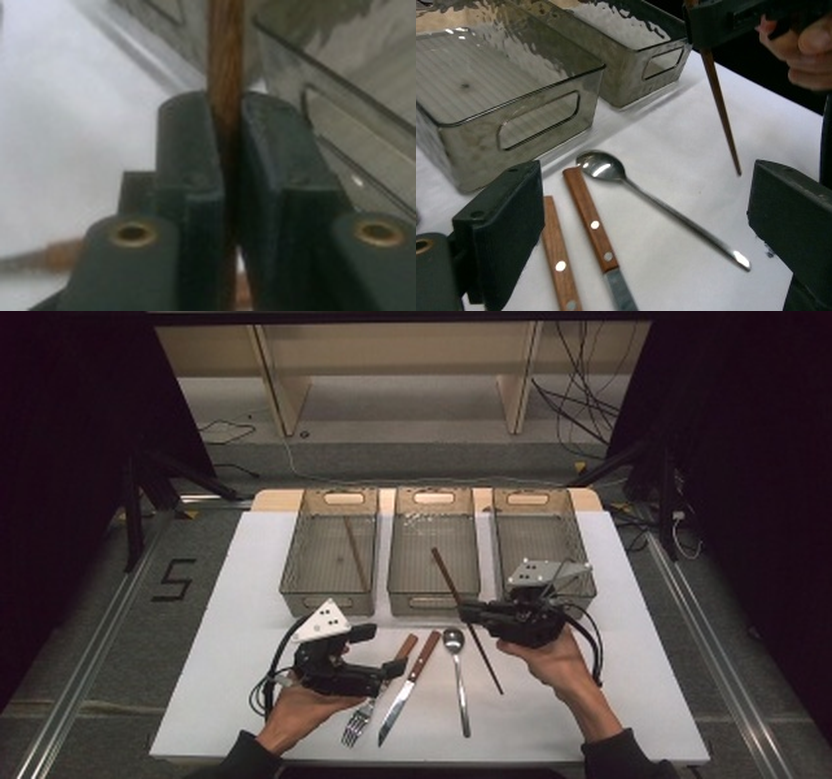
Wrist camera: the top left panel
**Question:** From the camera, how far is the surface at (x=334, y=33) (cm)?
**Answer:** 29.2 cm

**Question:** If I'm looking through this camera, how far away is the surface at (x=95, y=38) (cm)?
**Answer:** 38.1 cm

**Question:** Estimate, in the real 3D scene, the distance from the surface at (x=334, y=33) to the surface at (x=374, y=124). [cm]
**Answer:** 9.2 cm

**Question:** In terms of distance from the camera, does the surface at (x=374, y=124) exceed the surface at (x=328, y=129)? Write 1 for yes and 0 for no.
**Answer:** 0

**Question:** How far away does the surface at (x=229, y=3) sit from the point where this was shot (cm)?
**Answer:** 8.5 cm

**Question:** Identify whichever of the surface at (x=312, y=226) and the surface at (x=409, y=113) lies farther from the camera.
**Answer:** the surface at (x=409, y=113)

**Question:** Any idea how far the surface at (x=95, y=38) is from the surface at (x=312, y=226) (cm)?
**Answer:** 32.9 cm

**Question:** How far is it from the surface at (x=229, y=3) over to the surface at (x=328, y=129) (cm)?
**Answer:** 18.9 cm

